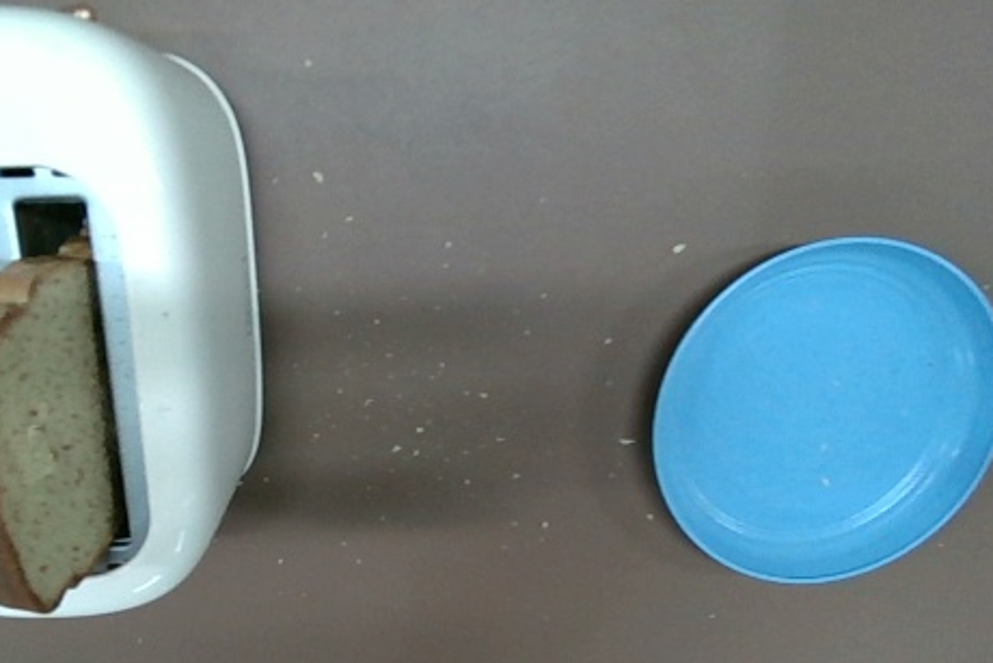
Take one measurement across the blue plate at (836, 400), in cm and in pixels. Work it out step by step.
Actual size ≈ 19.8 cm
Opposite edges: (832, 240), (832, 579)
Size in the image = 579 - 240 = 339 px
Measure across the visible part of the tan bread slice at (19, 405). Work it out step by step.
Actual size ≈ 10.8 cm
Opposite edges: (8, 265), (36, 610)
Size in the image = √((36 - 8)² + (610 - 265)²) = 346 px
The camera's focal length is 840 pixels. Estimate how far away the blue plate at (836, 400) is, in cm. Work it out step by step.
Depth = focal length · actual size / size in the image = 840 · 19.8 / 339 = 49.1 cm
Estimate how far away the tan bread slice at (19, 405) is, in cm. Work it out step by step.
Depth = focal length · actual size / size in the image = 840 · 10.8 / 346 = 26.2 cm
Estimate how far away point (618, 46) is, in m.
0.420
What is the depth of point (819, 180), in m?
0.443
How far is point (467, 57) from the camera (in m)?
0.420
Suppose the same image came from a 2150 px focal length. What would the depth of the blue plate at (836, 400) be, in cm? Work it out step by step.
Depth = focal length · actual size / size in the image = 2150 · 19.8 / 339 = 125.6 cm
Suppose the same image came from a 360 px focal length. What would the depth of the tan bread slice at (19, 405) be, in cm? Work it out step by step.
Depth = focal length · actual size / size in the image = 360 · 10.8 / 346 = 11.2 cm
